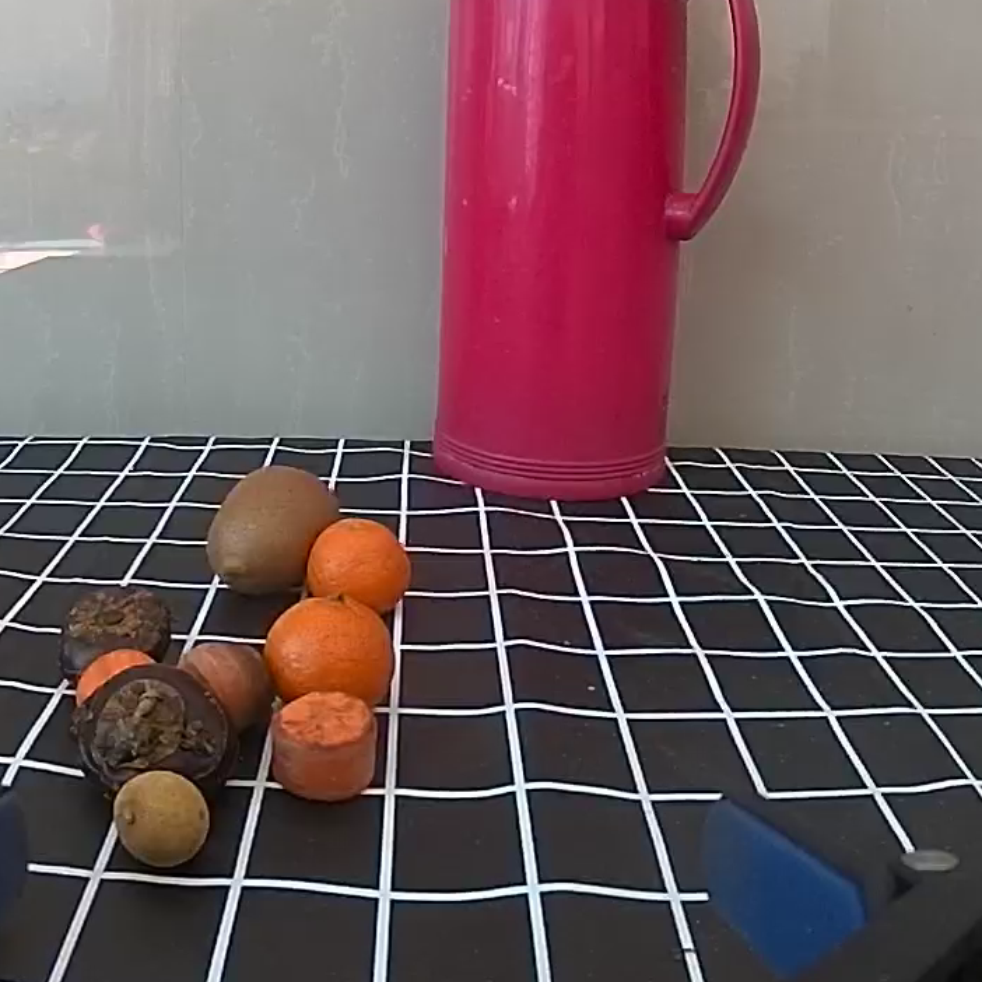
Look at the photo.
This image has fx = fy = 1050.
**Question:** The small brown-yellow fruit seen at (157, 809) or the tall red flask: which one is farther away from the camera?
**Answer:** The tall red flask.

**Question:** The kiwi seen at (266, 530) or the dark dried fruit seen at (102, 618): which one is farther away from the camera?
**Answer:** The kiwi.

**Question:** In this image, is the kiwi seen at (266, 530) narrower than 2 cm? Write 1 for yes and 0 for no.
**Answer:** 0

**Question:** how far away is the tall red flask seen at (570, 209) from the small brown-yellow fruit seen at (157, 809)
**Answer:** 37 cm.

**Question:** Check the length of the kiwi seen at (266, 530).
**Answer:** 6 cm.

